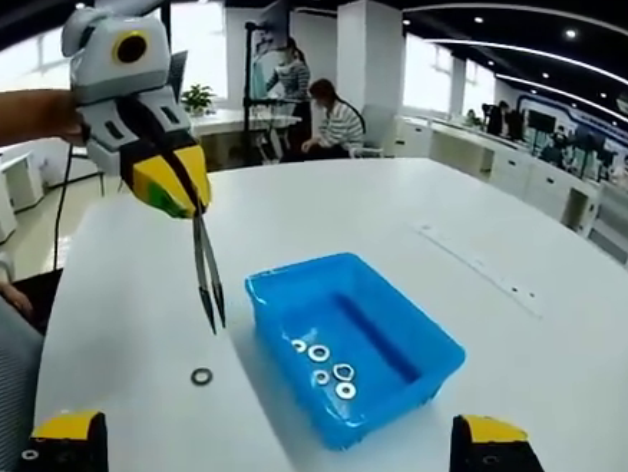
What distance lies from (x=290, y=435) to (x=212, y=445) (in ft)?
0.188

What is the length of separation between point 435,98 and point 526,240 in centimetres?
531.0

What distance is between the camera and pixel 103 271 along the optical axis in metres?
0.345

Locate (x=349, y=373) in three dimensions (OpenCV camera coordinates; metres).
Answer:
(0.032, 0.115, 0.237)

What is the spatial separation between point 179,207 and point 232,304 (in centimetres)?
17.3

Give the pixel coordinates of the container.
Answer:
[399, 392]

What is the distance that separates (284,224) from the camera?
0.496 m

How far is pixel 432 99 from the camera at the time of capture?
4.838 m

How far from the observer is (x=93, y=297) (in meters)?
0.296

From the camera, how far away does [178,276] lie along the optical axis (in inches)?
13.78

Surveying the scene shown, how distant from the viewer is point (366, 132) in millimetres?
2335

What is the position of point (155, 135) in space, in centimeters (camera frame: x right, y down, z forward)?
(-11.0, -7.7, 18.9)

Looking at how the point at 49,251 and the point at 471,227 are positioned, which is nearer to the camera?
the point at 471,227

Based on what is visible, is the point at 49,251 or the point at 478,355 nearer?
the point at 478,355

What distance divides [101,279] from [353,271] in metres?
0.326

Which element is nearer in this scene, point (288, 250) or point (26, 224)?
point (288, 250)

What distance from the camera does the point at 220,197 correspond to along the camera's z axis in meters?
0.605

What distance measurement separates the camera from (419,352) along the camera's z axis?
9.30 inches
